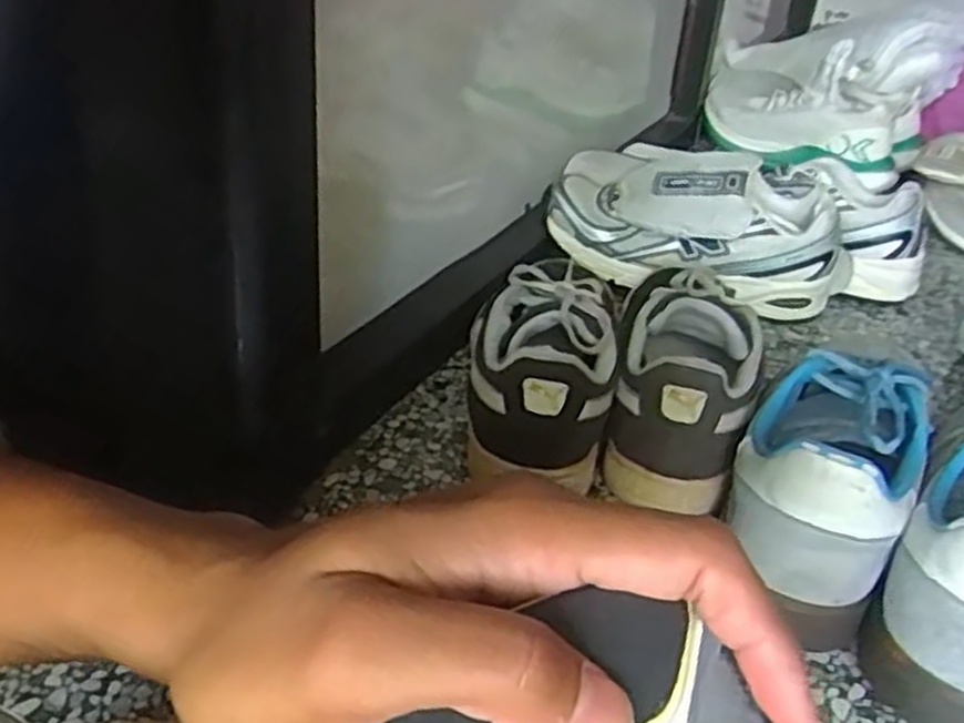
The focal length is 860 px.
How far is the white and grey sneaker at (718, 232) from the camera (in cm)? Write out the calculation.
Opposite edges: (549, 195), (851, 262)
Actual size across the line of sight: about 26.4 cm
Apparent size = sqrt((851 - 549)^2 + (262 - 195)^2) = 309 px
Depth = focal length * actual size / apparent size = 860 * 26.4 / 309 = 73.5 cm
